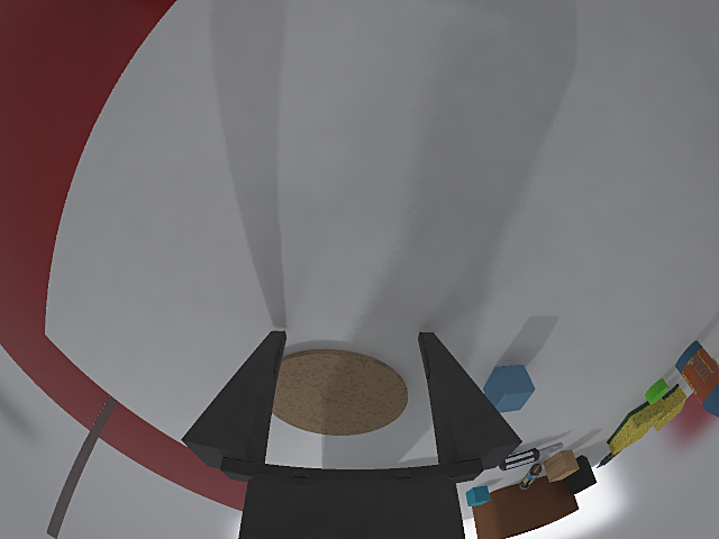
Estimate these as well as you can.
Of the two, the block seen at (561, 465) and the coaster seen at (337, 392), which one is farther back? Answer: The block.
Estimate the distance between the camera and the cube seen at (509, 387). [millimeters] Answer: 153 millimeters.
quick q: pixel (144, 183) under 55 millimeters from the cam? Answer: Nope.
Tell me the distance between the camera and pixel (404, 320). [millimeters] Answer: 148 millimeters.
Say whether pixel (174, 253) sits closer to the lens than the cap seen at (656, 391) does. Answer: Yep.
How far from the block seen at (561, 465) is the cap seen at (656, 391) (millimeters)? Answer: 166 millimeters.
